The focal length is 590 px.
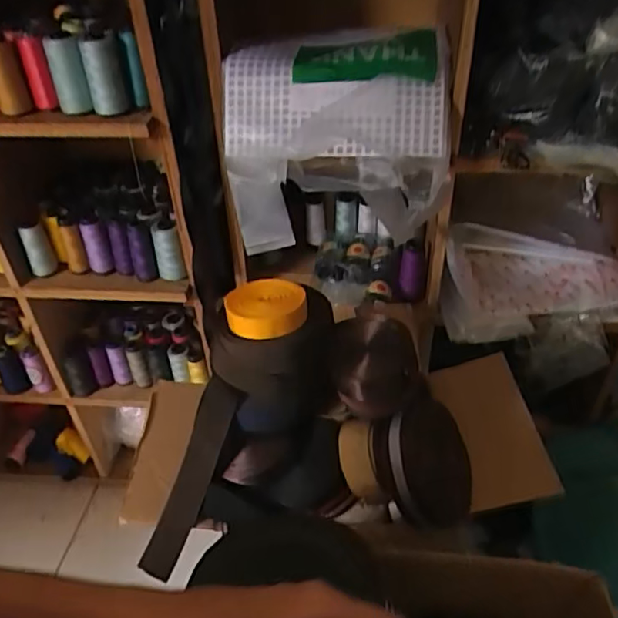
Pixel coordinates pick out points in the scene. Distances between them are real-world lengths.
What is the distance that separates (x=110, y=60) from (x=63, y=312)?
1.765 ft

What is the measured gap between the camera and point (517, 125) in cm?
81.7

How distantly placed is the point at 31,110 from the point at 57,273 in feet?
1.109

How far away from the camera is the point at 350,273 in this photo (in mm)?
1041

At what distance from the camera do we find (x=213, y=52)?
0.953 metres

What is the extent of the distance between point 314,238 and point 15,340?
691 mm

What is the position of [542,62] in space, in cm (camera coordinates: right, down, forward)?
(30.8, -32.6, 77.4)

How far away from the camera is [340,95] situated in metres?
0.770

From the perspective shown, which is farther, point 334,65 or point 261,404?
point 334,65

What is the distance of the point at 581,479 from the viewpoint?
0.978 meters

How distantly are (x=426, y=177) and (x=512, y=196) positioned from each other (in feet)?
1.498

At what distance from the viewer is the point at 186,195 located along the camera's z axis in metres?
1.019

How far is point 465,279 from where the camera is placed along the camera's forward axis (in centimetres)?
95.8

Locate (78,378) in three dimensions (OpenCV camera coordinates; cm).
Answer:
(-49.8, 15.1, 127.0)

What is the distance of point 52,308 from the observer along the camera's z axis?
1.150 m

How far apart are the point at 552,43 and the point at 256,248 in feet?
1.615

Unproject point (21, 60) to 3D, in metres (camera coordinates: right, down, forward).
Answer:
(-0.401, -0.347, 0.818)

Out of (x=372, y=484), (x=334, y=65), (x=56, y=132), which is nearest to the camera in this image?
(x=372, y=484)

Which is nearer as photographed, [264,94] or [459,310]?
[264,94]

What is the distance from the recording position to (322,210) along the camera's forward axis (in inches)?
44.84

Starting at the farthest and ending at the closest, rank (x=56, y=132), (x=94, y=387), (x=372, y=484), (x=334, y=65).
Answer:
(x=94, y=387)
(x=56, y=132)
(x=334, y=65)
(x=372, y=484)

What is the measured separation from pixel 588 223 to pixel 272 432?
0.815 metres
